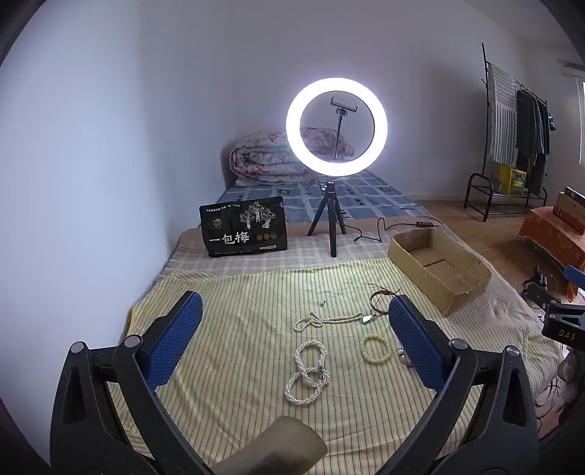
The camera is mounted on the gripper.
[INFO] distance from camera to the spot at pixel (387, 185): 4.3 ft
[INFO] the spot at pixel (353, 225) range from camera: 2.5 ft
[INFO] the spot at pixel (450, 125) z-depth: 5.2 ft
